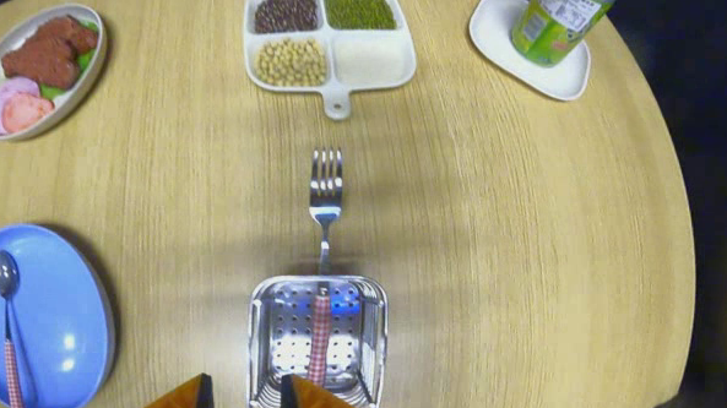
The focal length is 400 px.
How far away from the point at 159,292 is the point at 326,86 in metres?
0.25

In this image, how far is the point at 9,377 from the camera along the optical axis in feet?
0.72

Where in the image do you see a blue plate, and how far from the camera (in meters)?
[64,317], 0.267 meters

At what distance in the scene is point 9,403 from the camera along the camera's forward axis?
214 mm

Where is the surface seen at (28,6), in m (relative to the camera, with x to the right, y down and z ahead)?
(-0.460, -0.362, 0.371)

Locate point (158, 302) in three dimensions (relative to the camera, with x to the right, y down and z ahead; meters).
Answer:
(-0.163, 0.093, 0.287)

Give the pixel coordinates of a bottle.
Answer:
[565,5]

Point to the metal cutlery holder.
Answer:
(262,340)

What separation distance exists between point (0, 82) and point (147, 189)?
28.6 cm

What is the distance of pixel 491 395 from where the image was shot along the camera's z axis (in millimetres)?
285

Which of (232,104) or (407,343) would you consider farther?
(232,104)

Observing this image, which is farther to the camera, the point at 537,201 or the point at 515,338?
the point at 537,201

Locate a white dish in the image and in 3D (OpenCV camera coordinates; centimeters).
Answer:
(541, 71), at (19.5, -15.3, 36.9)

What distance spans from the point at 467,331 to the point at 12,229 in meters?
0.41

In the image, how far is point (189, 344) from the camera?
0.919ft

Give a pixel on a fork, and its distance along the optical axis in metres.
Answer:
(321, 255), 0.305 metres

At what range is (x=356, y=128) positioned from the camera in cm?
33.7

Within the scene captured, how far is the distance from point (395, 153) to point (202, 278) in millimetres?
196

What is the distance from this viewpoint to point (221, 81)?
1.128ft

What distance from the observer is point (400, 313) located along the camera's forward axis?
0.30 metres

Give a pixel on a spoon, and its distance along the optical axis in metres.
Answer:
(6, 317), 0.250 metres

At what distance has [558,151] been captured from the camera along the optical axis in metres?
0.35
